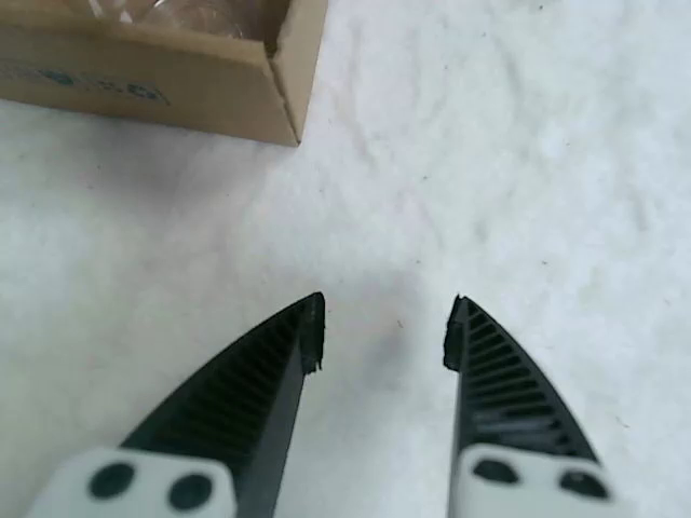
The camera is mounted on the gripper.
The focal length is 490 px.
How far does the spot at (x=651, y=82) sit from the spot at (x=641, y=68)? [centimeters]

About 0.6 cm apart.

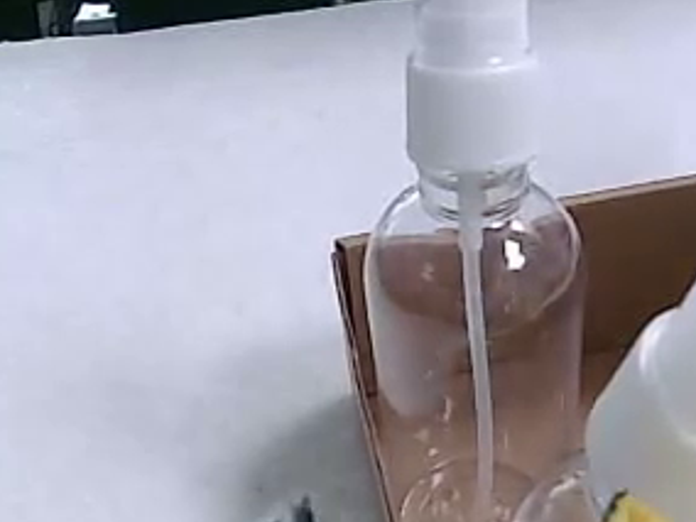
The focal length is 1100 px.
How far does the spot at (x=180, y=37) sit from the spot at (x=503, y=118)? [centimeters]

About 32.0 cm apart.

